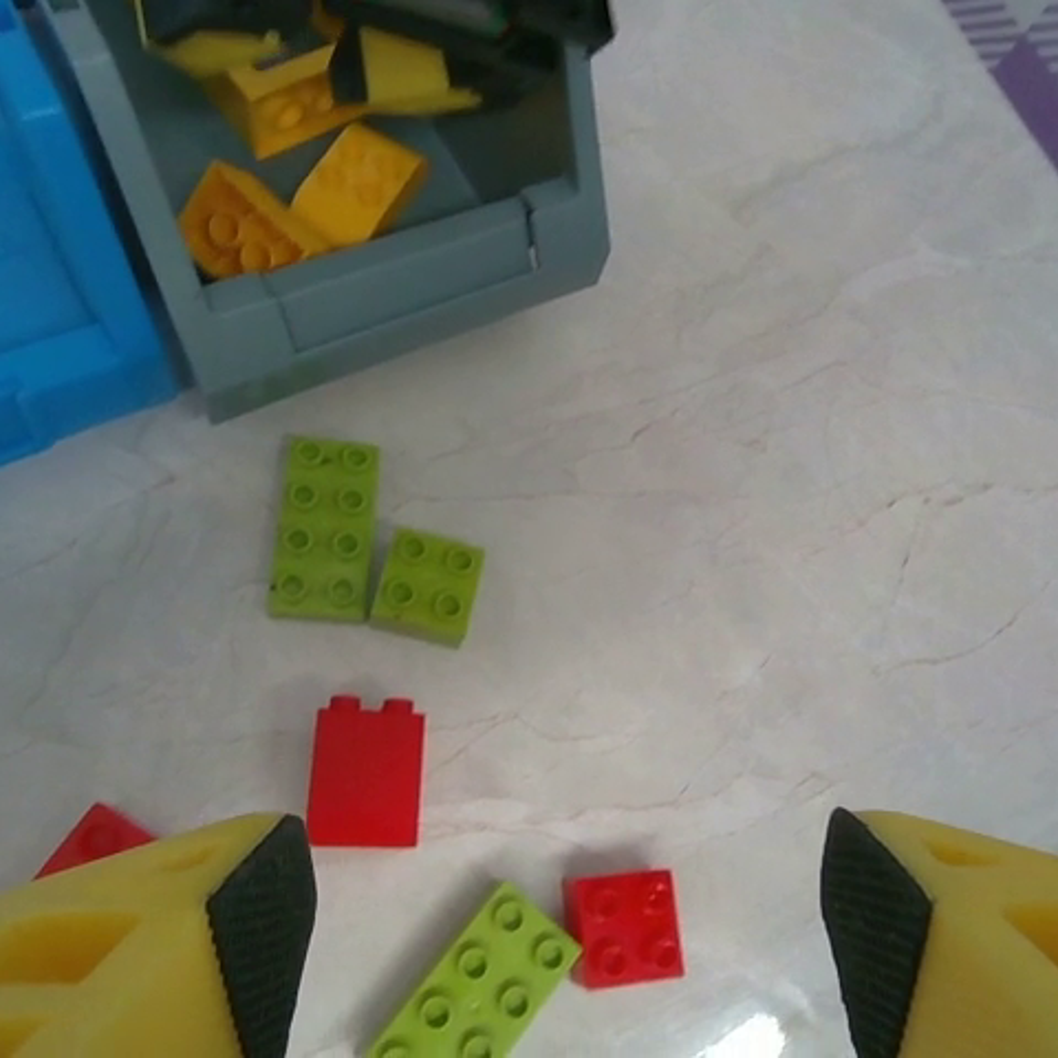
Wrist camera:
(1) If a scanner swept across the photo starting from its right edge, which would it reach first, the red square brick located at <624, 926> or the taller red brick located at <364, 772>?
Solution: The red square brick.
(2) If tape were laid horizontally from the left edge of the picture, which would it reach only using more tape, the taller red brick located at <364, 772> or the red square brick located at <624, 926>?
Solution: The red square brick.
(3) If y coordinates were measured upward from the bottom edge of the photo, which of the taller red brick located at <364, 772> or the long green brick located at <474, 981> would have the larger y?
Solution: The taller red brick.
